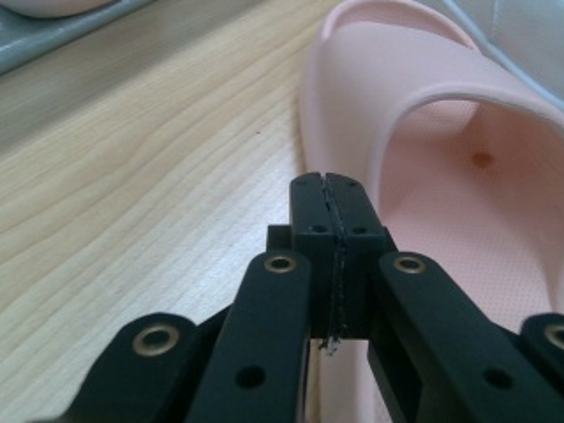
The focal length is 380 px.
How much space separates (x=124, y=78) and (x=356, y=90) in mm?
135

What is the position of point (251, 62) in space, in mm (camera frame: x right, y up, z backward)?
(-18, 87, -224)

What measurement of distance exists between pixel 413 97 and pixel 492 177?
0.295 feet

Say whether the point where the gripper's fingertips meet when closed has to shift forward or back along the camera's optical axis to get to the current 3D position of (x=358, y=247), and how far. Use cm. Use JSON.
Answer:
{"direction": "back", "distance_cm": 2.5}

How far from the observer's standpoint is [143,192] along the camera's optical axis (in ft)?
0.583

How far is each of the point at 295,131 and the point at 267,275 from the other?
14.1 centimetres

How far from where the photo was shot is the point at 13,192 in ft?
0.563

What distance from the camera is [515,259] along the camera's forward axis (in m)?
0.176

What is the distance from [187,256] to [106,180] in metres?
0.054

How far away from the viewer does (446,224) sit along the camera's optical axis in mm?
178

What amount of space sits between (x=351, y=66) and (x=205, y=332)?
121 millimetres

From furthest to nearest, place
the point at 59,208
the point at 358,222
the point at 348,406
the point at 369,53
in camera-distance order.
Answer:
the point at 59,208 → the point at 369,53 → the point at 348,406 → the point at 358,222

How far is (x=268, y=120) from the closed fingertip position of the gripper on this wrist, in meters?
0.108

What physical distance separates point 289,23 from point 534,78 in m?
0.145

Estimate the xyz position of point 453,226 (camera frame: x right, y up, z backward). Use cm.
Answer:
(8.2, -0.7, -17.8)

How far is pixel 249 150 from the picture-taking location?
0.637 ft

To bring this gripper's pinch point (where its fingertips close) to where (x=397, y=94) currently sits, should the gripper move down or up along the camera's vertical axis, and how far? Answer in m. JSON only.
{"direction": "up", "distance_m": 0.031}

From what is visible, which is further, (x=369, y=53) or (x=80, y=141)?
(x=80, y=141)

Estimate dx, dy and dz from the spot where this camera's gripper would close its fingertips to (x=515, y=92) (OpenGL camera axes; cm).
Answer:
(6.1, 3.1, -0.5)

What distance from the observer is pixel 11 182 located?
0.570 feet

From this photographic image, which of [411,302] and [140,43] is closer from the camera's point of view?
[411,302]

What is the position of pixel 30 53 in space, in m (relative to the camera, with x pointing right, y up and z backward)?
(-0.132, 0.083, -0.205)

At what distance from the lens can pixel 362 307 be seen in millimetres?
83

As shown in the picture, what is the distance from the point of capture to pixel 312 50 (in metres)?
0.190

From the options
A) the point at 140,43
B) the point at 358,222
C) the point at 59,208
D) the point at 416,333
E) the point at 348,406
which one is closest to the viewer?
the point at 416,333

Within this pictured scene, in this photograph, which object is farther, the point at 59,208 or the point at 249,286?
the point at 59,208

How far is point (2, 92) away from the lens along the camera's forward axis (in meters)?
0.196
